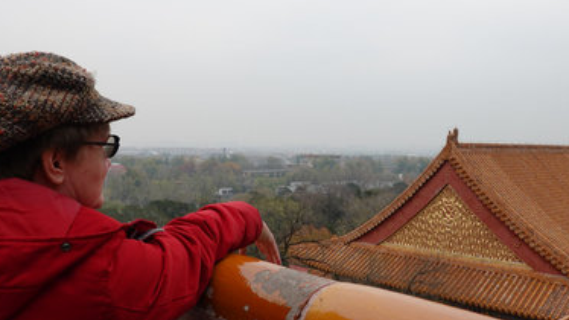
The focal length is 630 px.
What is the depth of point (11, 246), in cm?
113.7
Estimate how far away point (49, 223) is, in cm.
115.3
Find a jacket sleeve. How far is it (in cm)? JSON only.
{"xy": [175, 267], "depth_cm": 120.8}
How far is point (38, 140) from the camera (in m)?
1.177
